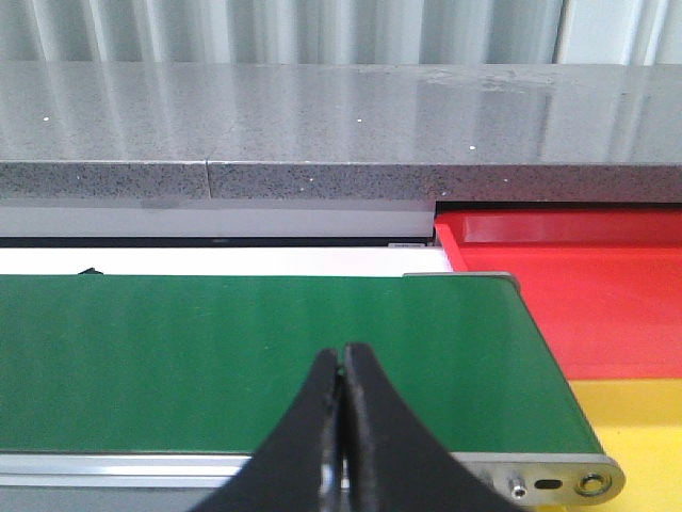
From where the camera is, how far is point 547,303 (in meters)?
0.45

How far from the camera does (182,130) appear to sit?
58.9 cm

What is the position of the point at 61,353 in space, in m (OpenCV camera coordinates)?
(-0.152, 0.060, 0.291)

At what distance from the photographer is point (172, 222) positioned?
1.779 feet

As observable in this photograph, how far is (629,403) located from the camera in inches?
12.99

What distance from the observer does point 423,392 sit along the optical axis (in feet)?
0.86

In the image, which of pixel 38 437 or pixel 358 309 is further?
pixel 358 309

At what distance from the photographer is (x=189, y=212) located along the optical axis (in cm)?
53.5

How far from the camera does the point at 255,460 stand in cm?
7.3

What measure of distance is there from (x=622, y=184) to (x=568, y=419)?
332 mm

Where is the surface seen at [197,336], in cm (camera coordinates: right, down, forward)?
(-8.1, 5.4, 30.3)

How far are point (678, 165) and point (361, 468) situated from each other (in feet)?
1.76

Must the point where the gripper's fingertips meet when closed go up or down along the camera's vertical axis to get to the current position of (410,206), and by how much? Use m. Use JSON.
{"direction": "up", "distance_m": 0.069}

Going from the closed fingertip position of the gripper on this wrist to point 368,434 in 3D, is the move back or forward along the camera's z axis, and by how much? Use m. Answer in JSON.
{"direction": "back", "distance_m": 0.038}

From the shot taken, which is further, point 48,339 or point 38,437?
point 48,339

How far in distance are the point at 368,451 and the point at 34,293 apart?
33.8cm

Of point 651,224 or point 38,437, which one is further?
point 651,224

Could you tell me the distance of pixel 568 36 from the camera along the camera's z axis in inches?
37.01

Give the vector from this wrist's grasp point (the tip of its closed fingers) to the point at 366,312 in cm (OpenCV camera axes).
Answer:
(1.5, 1.1, 20.9)

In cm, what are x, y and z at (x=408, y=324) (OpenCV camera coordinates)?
(4.2, 4.9, 31.4)

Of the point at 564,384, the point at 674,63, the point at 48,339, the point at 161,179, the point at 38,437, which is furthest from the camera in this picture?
the point at 674,63

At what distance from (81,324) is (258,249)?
24.6cm

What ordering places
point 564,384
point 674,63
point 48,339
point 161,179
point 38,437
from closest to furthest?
point 38,437 < point 564,384 < point 48,339 < point 161,179 < point 674,63

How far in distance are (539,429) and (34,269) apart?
1.547ft

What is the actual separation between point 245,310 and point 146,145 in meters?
0.29

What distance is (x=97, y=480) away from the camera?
23.5 cm

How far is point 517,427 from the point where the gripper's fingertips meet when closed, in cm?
15.9
